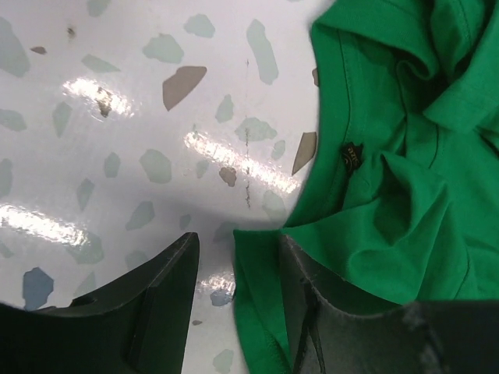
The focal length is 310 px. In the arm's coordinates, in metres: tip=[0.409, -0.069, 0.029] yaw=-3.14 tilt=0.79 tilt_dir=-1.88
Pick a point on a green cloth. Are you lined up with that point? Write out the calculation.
Green cloth: at (406, 227)
Where the gripper would land, going straight down: (230, 232)
Error right in the image ≈ 0.078 m
Error up in the image ≈ 0.006 m
Image right, in the arm's axes = (cos(yaw), sin(yaw)) = (cos(-3.14), sin(-3.14)) = (-1.000, -0.002)
Image up, in the arm's axes = (-sin(yaw), cos(yaw)) = (0.002, -1.000)
Move = error right × image right + error up × image up = 0.078 × (-1.000, -0.002) + 0.006 × (0.002, -1.000) = (-0.078, -0.006) m
Goal = tip + move = (0.409, -0.069) + (-0.078, -0.006) = (0.331, -0.075) m
Length of the move = √((-0.078)² + (-0.006)²) = 0.078 m
Lined up (within 0.02 m)? 0.078 ≥ 0.02, so no
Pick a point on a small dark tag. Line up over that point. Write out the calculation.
Small dark tag: at (351, 151)
Where the gripper would land, going straight down: (230, 232)
Error right in the image ≈ 0.067 m
Error up in the image ≈ 0.043 m
Image right, in the arm's axes = (cos(yaw), sin(yaw)) = (cos(-3.14), sin(-3.14)) = (-1.000, -0.002)
Image up, in the arm's axes = (-sin(yaw), cos(yaw)) = (0.002, -1.000)
Move = error right × image right + error up × image up = 0.067 × (-1.000, -0.002) + 0.043 × (0.002, -1.000) = (-0.067, -0.043) m
Goal = tip + move = (0.409, -0.069) + (-0.067, -0.043) = (0.342, -0.112) m
Length of the move = √((-0.067)² + (-0.043)²) = 0.080 m
Lined up already (within 0.02 m)? 0.080 ≥ 0.02, so no
